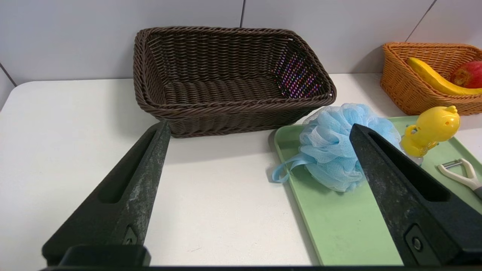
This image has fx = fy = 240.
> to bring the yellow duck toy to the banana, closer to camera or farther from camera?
farther
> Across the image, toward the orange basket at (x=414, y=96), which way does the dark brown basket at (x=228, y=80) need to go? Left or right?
right
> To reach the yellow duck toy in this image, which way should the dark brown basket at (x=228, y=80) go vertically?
down
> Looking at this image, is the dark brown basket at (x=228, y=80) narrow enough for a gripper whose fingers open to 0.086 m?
no
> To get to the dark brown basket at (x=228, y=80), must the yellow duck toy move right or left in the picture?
left
